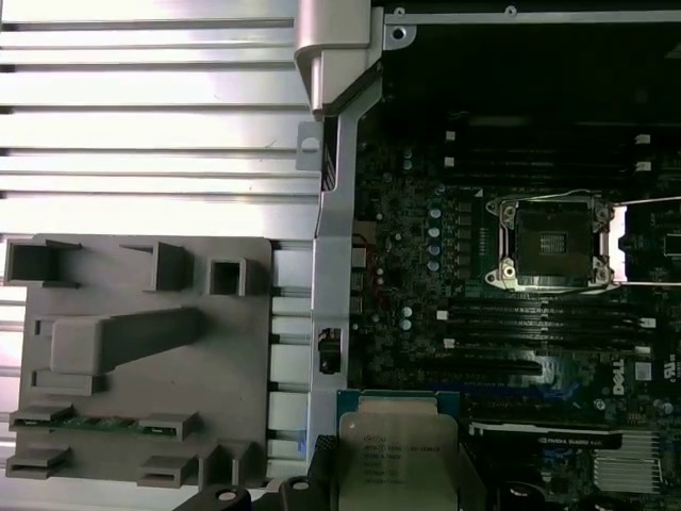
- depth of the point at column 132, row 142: 374 millimetres
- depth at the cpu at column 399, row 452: 137 millimetres
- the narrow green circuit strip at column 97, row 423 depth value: 339 millimetres
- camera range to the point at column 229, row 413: 346 millimetres
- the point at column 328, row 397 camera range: 180 millimetres
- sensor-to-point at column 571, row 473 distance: 311 millimetres
